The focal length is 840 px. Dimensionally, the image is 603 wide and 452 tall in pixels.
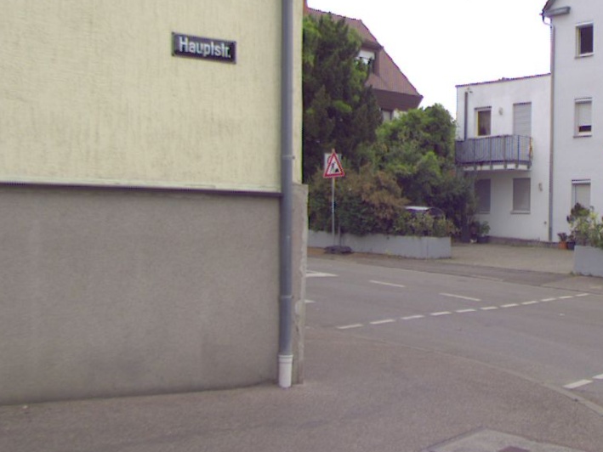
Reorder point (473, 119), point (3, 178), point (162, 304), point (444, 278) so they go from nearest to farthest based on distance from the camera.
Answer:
point (3, 178) < point (162, 304) < point (444, 278) < point (473, 119)

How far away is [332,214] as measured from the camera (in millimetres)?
25867

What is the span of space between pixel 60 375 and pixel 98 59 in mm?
2258

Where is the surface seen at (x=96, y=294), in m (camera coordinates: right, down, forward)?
(-1.50, 0.50, 6.58)

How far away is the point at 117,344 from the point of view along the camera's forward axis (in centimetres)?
666

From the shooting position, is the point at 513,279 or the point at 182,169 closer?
the point at 182,169

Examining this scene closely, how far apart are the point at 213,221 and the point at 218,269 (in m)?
0.38

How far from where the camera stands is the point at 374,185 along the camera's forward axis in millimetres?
24616

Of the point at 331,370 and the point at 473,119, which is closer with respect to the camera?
the point at 331,370

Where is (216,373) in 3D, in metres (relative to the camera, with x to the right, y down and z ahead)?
(-0.67, 1.15, 6.99)

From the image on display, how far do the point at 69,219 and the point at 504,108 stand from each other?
29800 mm

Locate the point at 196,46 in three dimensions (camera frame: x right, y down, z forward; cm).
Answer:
(-80, -136, 689)

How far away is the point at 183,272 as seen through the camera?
6.85 metres

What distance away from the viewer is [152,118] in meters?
6.80

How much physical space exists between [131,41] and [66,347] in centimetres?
227

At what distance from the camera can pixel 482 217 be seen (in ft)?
115

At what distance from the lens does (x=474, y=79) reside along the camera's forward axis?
35381 mm

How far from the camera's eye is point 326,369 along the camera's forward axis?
7.89m

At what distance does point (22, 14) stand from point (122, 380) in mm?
2650

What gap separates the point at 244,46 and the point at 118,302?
2248mm

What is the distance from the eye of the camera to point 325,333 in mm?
10511

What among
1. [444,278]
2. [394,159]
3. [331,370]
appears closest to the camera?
[331,370]

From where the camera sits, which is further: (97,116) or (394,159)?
(394,159)
